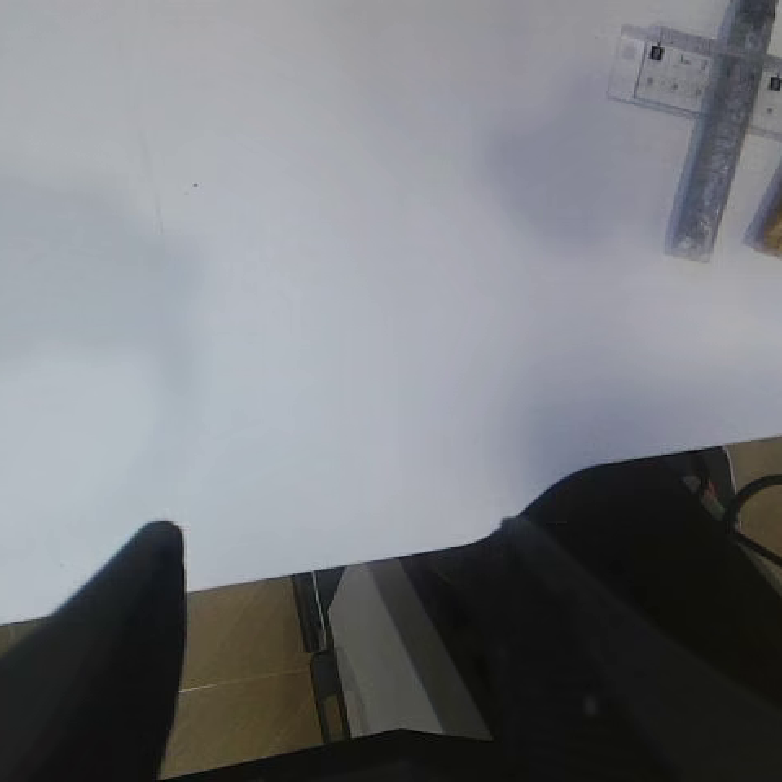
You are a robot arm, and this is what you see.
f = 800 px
Input: To line up with the gripper, should the ruler at (663, 70) travel right or left across the picture? Format: JSON
Output: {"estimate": "left"}
Input: Should the gripper move down or up in the image if it needs to close in on the ruler at (663, 70)? Format: JSON
Output: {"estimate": "up"}
Input: Is the silver pen at (719, 129) left of the claw? Format: JSON
Output: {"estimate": false}
Input: Moving 7 in along the pointing direction, do the gripper's fingertips undershoot the ruler at (663, 70)? Format: JSON
Output: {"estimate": true}
